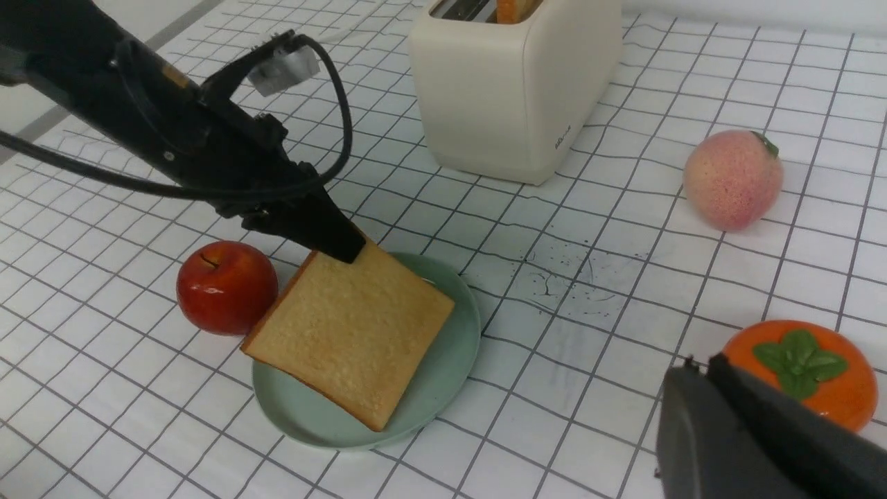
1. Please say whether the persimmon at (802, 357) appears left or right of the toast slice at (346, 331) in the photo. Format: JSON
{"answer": "right"}
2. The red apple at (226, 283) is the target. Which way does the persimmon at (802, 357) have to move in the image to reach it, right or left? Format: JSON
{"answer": "left"}
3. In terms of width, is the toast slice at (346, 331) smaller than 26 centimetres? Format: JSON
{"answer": true}
